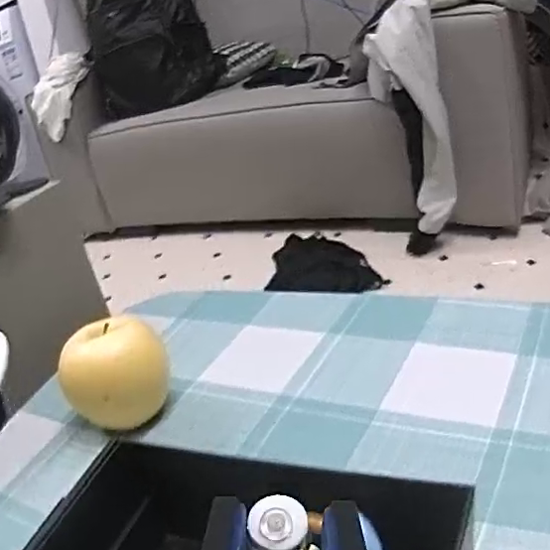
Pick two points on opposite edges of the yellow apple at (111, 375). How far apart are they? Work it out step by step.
Actual size ~ 7.4 cm
Edges: (66, 398), (165, 349)
Apparent size = sqrt((165 - 66)**2 + (398 - 349)**2) = 110 px
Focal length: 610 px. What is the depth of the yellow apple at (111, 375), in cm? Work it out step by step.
Distance from the camera = focal length * actual size / apparent size = 610 * 7.4 / 110 = 41.0 cm
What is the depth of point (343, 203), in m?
1.41
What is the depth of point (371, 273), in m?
1.25
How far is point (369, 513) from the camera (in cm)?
25.0
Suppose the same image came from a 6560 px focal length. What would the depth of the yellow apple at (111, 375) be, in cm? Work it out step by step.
Distance from the camera = focal length * actual size / apparent size = 6560 * 7.4 / 110 = 441.3 cm
